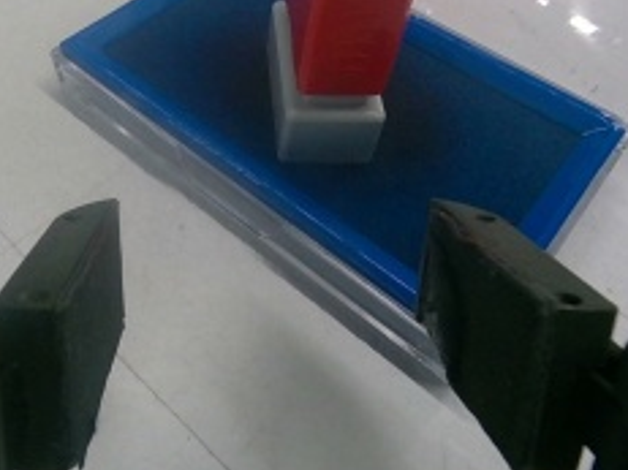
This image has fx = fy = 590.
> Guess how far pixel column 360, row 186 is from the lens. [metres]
0.147
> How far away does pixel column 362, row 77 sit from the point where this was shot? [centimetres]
13.5
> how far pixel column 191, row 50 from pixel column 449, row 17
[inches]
3.8
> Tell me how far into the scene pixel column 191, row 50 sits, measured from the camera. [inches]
6.4
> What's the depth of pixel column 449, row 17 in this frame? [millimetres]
211
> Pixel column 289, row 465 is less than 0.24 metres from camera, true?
Yes.
